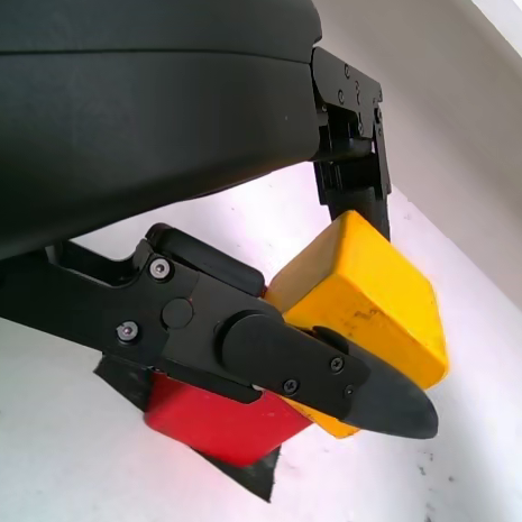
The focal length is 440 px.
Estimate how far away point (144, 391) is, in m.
0.152
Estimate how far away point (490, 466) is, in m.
0.271
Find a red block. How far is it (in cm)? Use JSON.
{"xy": [235, 432], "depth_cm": 14.7}
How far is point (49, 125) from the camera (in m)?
0.048
